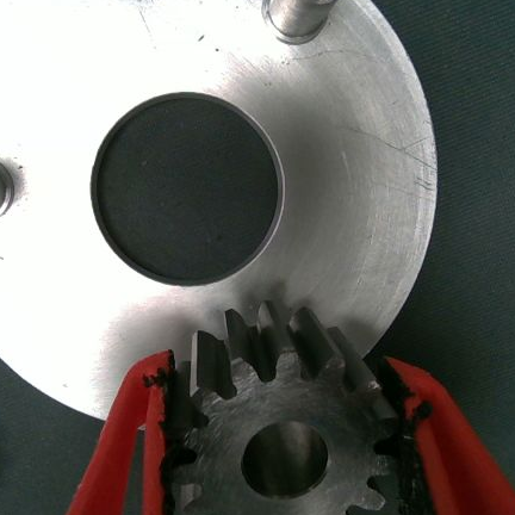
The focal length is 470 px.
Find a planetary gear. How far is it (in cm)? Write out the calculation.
Position in the image: (283, 446)
Endpoints: (188, 421), (396, 421)
Size in pixels = 396 - 188 = 208 px
Physical size ≈ 3.6 cm
Depth = focal length * physical size / size in pixels = 470 * 3.6 / 208 = 8.1 cm
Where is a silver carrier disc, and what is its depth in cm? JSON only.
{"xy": [81, 75], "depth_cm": 11.3}
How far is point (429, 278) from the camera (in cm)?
13.5
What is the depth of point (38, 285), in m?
0.120
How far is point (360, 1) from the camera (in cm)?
11.4
